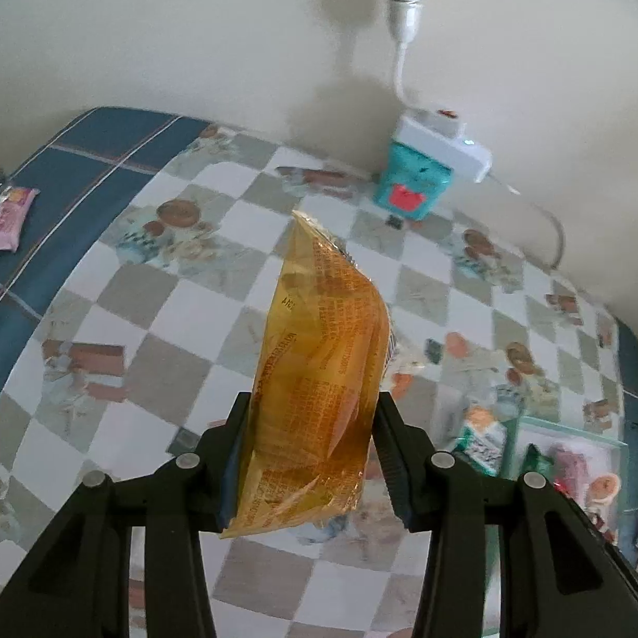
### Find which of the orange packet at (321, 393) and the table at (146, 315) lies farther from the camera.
The table, by depth.

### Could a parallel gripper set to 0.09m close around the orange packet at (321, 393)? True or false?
True.

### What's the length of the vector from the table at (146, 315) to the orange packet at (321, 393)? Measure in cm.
21.9cm or so.

